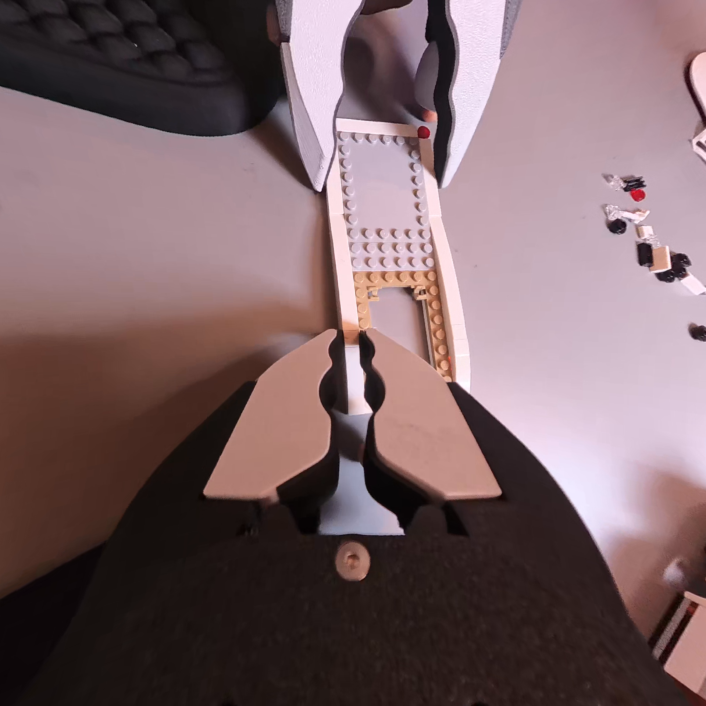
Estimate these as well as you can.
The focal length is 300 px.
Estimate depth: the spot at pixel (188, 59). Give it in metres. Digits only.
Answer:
0.138
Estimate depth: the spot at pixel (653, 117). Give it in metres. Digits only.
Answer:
0.225
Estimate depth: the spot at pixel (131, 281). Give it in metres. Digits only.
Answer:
0.137
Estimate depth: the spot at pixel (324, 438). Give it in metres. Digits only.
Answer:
0.076
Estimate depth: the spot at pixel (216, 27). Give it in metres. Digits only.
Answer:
0.143
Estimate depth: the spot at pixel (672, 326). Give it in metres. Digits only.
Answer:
0.199
